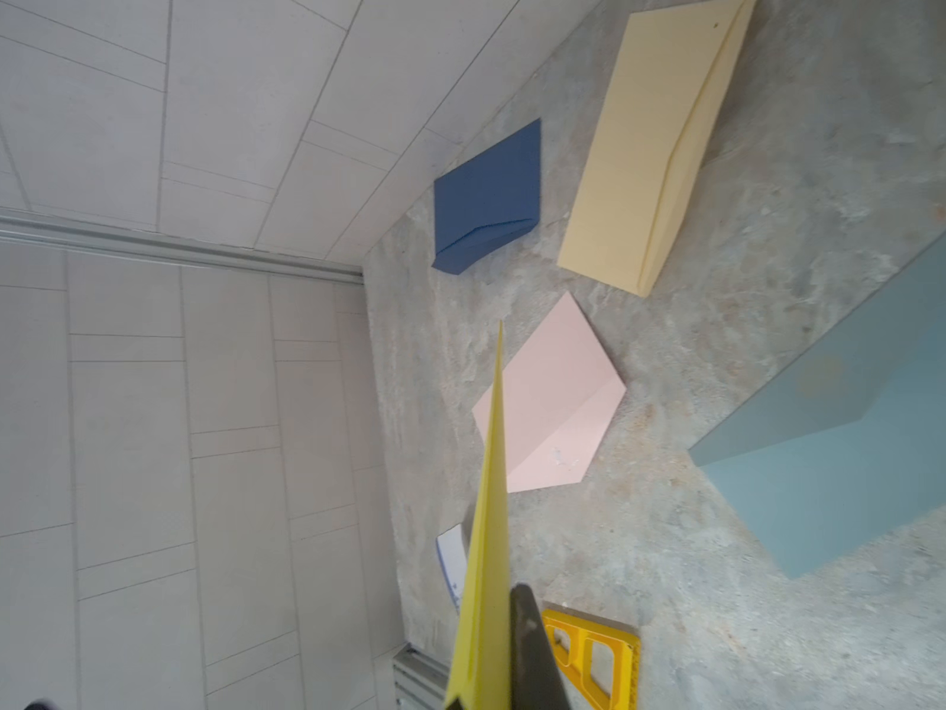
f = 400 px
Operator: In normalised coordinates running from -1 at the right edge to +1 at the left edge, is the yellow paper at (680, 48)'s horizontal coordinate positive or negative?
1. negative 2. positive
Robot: 1
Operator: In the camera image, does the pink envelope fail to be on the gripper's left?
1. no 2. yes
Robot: 2
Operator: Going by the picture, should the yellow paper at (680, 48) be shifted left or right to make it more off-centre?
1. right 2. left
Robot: 1
